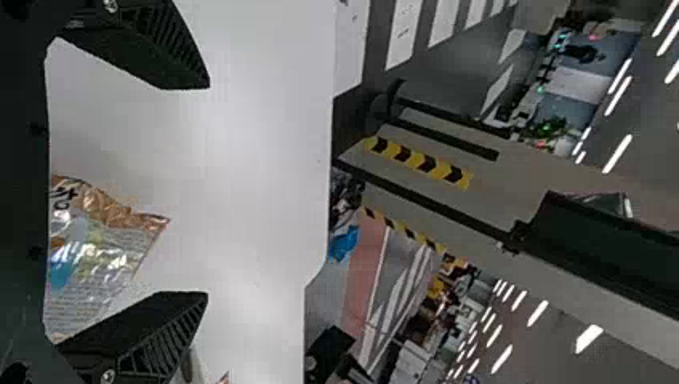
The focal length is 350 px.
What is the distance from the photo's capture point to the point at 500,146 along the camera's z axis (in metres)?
2.67

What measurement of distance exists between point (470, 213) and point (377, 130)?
2.917 ft

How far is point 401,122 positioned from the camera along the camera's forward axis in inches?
92.58

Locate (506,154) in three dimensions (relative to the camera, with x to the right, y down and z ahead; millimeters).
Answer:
(1245, -269, 2578)

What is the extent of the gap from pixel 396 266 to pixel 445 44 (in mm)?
3501

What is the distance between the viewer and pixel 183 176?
36.6 centimetres

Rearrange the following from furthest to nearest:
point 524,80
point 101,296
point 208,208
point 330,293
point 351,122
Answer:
point 524,80
point 330,293
point 351,122
point 208,208
point 101,296

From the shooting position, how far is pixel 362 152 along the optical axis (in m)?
2.64

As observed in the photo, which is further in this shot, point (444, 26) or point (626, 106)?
point (626, 106)

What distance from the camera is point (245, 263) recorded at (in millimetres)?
531

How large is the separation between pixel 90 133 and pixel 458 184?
225.2 cm

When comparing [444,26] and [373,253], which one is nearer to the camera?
[444,26]

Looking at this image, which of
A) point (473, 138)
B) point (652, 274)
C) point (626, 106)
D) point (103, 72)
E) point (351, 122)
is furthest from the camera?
point (626, 106)

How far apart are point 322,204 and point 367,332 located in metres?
5.71

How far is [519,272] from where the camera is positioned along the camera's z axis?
237.5 centimetres

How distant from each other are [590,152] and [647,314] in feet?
31.32

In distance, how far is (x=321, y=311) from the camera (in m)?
3.33

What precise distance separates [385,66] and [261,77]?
213.1 centimetres

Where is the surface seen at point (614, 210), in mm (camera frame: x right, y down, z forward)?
(1145, 84, 1435)

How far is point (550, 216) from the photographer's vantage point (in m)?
1.41

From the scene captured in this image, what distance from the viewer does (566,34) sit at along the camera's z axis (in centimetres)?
1110.1

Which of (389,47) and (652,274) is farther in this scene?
(389,47)

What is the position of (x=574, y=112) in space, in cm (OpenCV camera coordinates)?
(855.2, -283.9, 1256.1)
